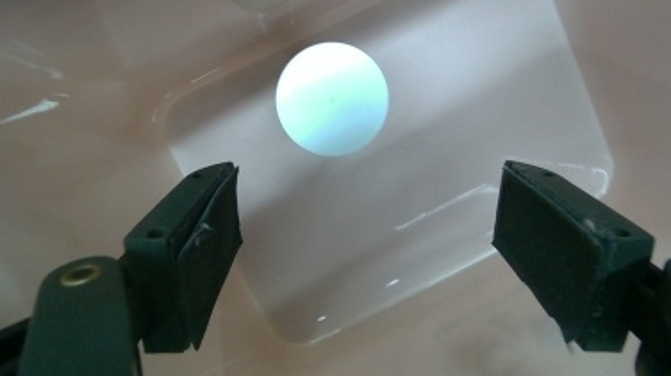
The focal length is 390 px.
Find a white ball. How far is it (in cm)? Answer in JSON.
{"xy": [332, 100], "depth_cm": 13.5}
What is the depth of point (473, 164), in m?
0.200
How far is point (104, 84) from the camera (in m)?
0.178
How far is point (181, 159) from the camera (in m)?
0.186
